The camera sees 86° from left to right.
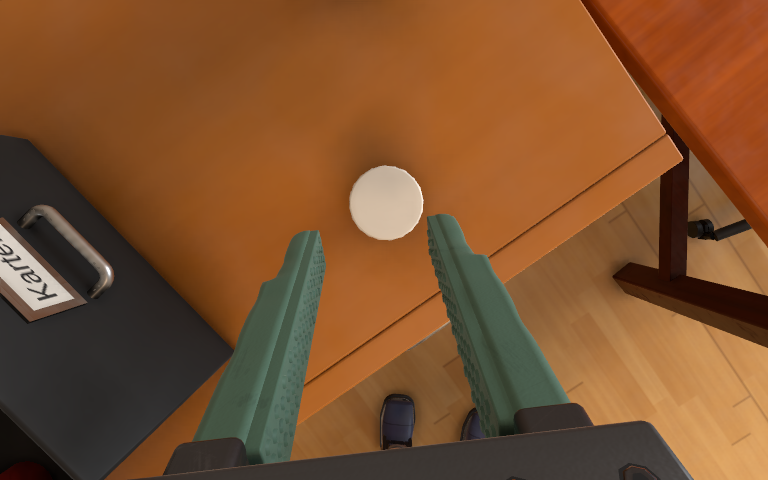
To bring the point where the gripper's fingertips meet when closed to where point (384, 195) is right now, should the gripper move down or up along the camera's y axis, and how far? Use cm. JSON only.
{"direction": "up", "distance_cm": 2.3}

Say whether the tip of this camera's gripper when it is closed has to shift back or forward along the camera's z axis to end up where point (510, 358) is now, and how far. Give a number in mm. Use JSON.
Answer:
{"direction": "back", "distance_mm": 82}

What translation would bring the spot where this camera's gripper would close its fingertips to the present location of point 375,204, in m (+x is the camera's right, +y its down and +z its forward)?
(-0.001, -0.019, 0.044)

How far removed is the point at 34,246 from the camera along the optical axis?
201 millimetres

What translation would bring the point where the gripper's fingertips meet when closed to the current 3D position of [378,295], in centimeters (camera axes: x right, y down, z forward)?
(0.0, 3.5, 9.9)

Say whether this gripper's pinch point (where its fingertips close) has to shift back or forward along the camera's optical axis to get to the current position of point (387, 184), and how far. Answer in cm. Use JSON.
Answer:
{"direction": "forward", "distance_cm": 4.3}

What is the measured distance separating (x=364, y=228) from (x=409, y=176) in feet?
0.12

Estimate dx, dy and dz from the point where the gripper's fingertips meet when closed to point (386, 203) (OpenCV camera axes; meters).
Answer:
(0.005, -0.019, 0.043)

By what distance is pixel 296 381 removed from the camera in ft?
0.34

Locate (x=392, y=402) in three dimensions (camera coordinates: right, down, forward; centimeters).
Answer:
(2.5, 48.1, 122.0)

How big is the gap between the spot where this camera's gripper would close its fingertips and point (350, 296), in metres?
0.11

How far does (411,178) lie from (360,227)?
0.119ft

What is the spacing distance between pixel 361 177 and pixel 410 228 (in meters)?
0.04

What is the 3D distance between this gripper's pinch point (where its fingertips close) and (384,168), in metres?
0.06

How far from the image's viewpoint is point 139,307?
0.23m

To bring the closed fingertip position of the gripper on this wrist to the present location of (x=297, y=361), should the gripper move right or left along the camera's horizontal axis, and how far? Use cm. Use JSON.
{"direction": "left", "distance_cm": 1.9}

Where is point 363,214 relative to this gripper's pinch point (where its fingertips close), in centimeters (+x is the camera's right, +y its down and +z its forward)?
(-0.7, -1.4, 4.4)

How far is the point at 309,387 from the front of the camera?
0.27m

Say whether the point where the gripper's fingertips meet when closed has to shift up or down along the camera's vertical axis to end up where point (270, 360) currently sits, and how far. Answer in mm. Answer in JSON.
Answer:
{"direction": "down", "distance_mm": 28}

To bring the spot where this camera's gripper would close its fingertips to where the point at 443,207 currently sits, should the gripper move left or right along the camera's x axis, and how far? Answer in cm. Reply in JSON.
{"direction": "right", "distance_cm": 4.1}
